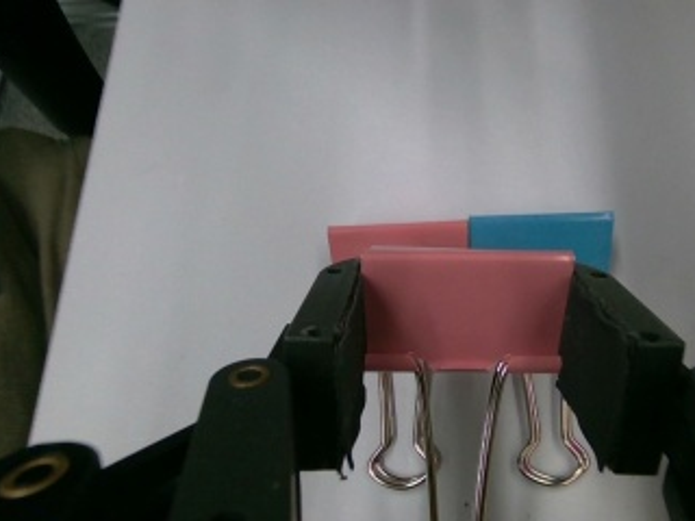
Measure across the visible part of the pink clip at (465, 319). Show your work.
Actual size ≈ 2.2 cm
Endpoints: (465, 369), (467, 249)
Apparent size = √((467 − 465)² + (369 − 249)²) = 120 px
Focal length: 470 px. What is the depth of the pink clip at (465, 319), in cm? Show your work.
Distance from the camera = focal length × actual size / apparent size = 470 × 2.2 / 120 = 8.6 cm
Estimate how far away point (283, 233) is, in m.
0.16
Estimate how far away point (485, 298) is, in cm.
8.2
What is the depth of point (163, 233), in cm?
16.2
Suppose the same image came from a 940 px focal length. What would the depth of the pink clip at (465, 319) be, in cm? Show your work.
Distance from the camera = focal length × actual size / apparent size = 940 × 2.2 / 120 = 17.2 cm
